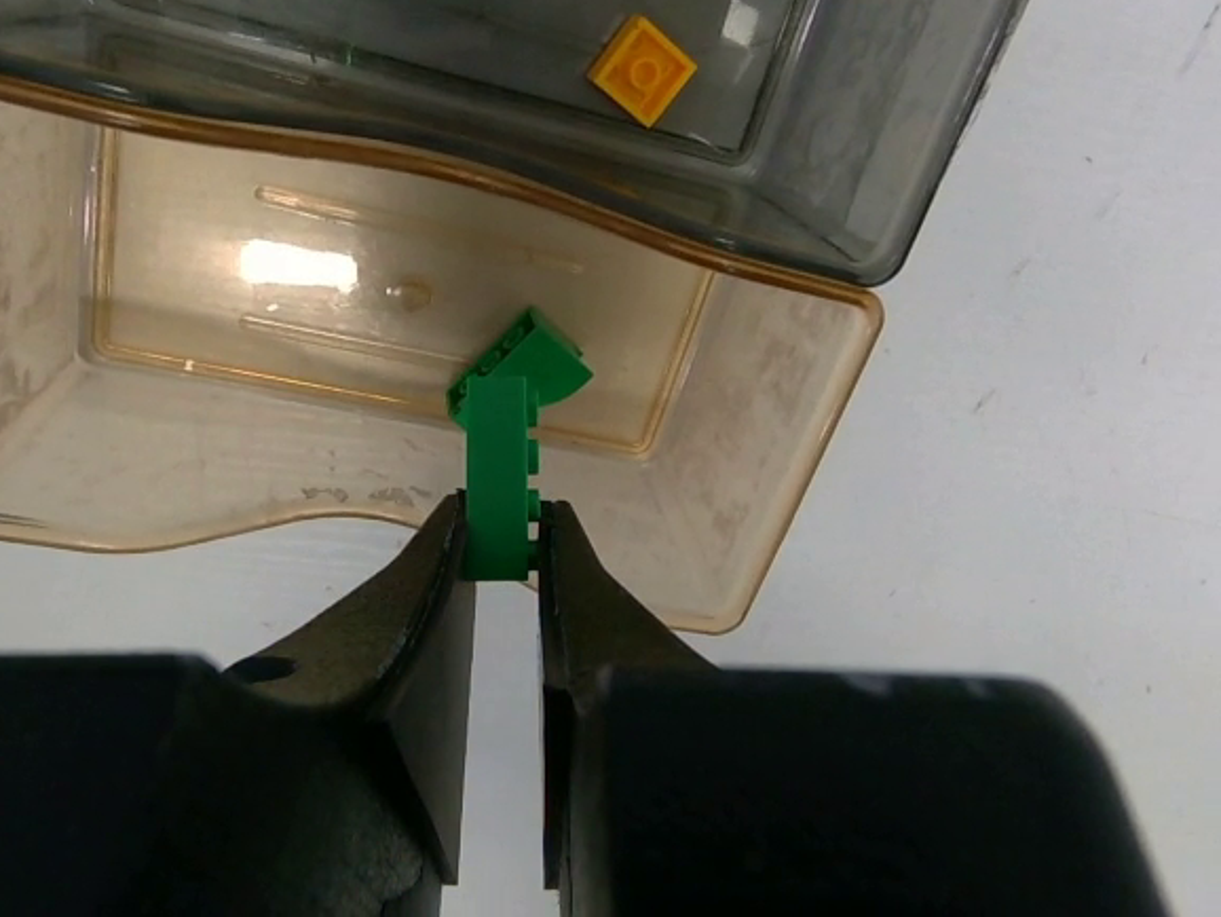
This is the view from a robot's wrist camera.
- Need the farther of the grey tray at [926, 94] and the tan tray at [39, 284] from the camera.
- The tan tray, I'd say.
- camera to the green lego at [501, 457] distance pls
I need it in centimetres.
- The green lego at [501, 457] sits about 13.1 cm away.
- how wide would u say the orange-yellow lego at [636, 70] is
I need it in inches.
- 0.7 in wide.
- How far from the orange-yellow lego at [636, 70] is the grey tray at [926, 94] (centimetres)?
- roughly 5.9 cm
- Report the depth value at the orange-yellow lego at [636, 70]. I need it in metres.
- Roughly 0.174 m from the viewpoint.
